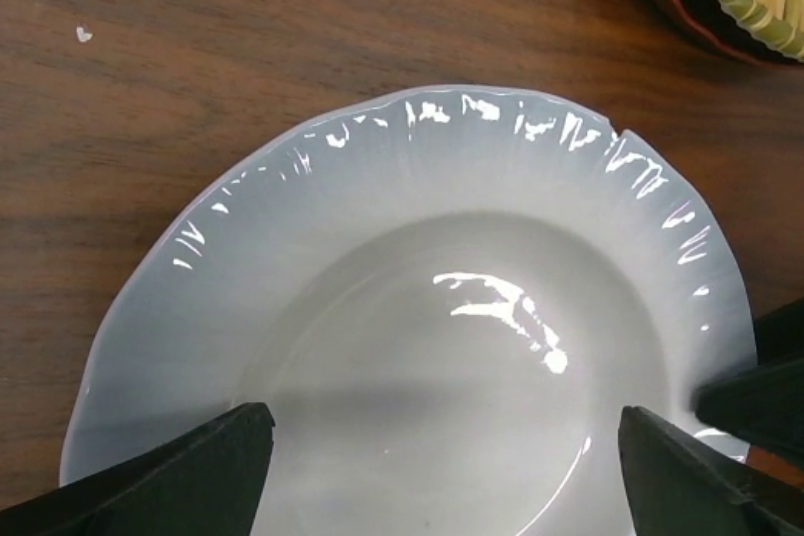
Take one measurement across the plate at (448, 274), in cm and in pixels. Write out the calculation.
Physical size ≈ 17.8 cm
Opposite edges: (83, 385), (698, 385)
Size in the image = 698 − 83 = 615 px
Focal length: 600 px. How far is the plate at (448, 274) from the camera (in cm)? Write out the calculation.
Distance = focal length × physical size / size in the image = 600 × 17.8 / 615 = 17.4 cm
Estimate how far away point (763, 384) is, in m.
0.183
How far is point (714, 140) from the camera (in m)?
0.234
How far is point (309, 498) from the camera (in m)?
0.187
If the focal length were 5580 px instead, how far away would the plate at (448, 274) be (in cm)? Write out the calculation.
Distance = focal length × physical size / size in the image = 5580 × 17.8 / 615 = 161.5 cm
